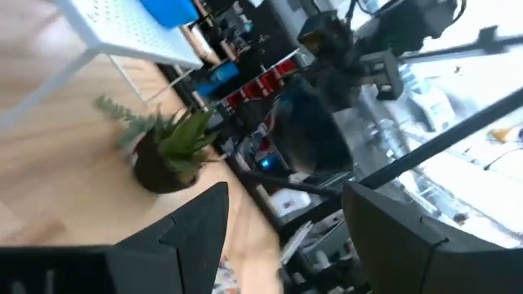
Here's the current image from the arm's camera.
Lateral offset direction of the potted plant at x=167, y=147 relative to the TCP: left or right? Left.
How much approach distance remains between the fingertips and the potted plant at x=167, y=147? No need to be exact. Write numbers in words. Twenty-two centimetres.
